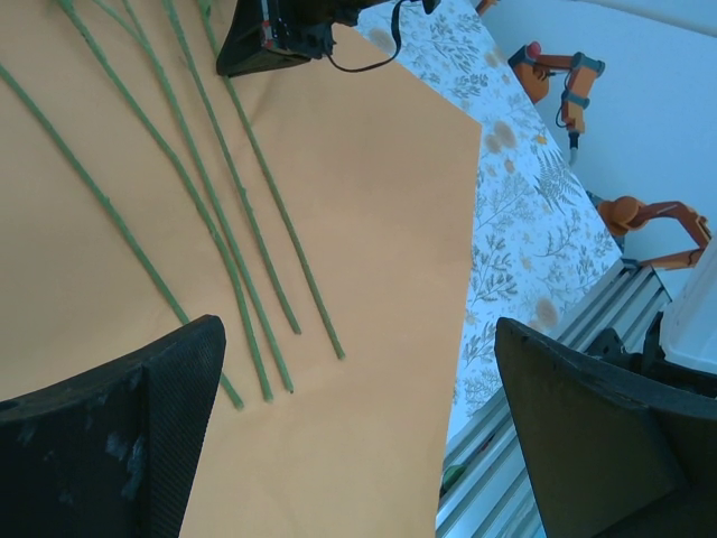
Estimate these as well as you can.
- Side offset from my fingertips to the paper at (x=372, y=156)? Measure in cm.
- Right 1.5 centimeters.
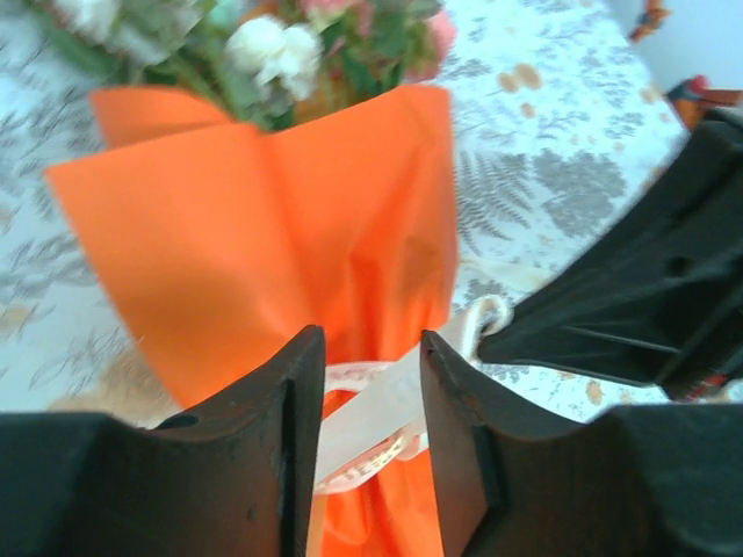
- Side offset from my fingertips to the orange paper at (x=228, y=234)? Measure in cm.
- Left 7.0 centimeters.
